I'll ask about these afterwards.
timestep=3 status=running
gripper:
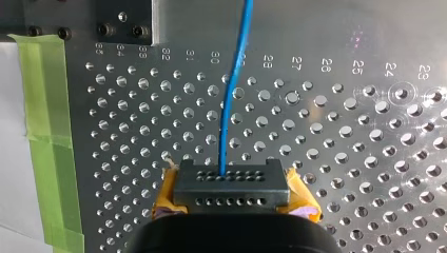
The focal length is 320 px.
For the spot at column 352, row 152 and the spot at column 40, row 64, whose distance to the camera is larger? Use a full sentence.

Of the spot at column 352, row 152 and the spot at column 40, row 64, the one farther from the camera is the spot at column 40, row 64.

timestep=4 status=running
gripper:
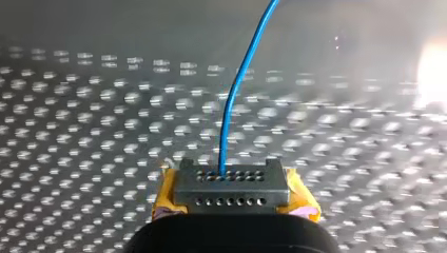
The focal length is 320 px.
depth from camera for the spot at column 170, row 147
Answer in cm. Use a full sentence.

Looking through the camera, the spot at column 170, row 147 is about 24.0 centimeters away.

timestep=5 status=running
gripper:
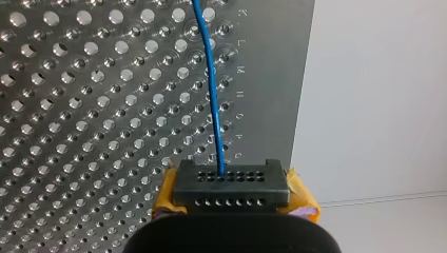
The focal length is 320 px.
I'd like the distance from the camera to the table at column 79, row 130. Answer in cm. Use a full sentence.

The estimated depth of the table at column 79, row 130 from the camera is 24.8 centimeters.

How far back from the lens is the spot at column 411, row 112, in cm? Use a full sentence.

The distance from the camera to the spot at column 411, row 112 is 104.5 centimeters.

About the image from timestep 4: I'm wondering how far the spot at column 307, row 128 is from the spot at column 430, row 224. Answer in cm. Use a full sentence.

The straight-line distance between the spot at column 430, row 224 and the spot at column 307, row 128 is 10.5 centimeters.

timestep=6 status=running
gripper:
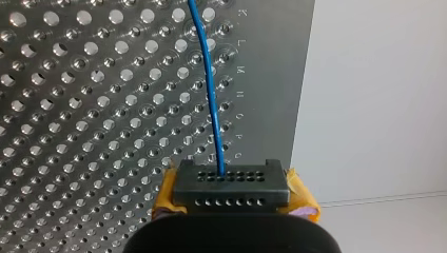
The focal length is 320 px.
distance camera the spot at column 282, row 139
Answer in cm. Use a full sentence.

The distance between the lens and the spot at column 282, row 139 is 27.6 centimeters.

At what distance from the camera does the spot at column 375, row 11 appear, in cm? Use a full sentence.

Relative to the camera, the spot at column 375, row 11 sits at a depth of 77.5 centimeters.

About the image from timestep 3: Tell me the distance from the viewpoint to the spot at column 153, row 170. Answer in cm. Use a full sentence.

The distance from the camera to the spot at column 153, row 170 is 28.1 centimeters.

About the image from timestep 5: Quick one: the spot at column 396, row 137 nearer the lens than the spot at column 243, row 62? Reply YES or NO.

NO.

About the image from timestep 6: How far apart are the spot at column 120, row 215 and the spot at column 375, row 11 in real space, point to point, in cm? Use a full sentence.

Between the spot at column 120, row 215 and the spot at column 375, row 11, the distance is 76.4 centimeters.

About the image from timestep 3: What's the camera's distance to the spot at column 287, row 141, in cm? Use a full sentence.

The spot at column 287, row 141 is at a depth of 24.0 centimeters.

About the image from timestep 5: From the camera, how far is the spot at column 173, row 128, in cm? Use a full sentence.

The distance between the lens and the spot at column 173, row 128 is 25.7 centimeters.

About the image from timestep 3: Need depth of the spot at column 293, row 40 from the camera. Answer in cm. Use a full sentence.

The distance between the lens and the spot at column 293, row 40 is 21.9 centimeters.

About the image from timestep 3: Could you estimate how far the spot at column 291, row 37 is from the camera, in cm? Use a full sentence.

The distance between the lens and the spot at column 291, row 37 is 21.9 centimeters.

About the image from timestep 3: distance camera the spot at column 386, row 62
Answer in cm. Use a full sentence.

The distance between the lens and the spot at column 386, row 62 is 20.8 centimeters.

